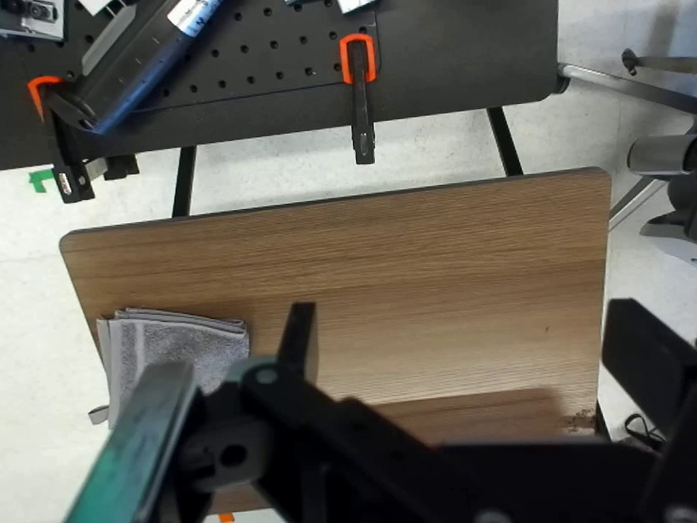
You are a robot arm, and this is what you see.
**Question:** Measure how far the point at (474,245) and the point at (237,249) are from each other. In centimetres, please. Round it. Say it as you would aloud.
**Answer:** Twenty-seven centimetres

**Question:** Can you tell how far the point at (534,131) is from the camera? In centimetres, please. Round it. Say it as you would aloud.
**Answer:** One hundred thirty-nine centimetres

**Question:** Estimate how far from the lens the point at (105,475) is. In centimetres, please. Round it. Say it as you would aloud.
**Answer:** Nine centimetres

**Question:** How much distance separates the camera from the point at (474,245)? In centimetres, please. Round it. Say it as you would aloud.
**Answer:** Sixty-one centimetres

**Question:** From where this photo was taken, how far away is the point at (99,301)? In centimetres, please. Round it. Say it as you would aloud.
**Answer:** Sixty-five centimetres

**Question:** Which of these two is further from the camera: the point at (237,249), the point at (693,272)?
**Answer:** The point at (693,272)

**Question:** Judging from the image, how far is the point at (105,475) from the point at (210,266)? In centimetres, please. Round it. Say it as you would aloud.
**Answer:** Fifty-six centimetres

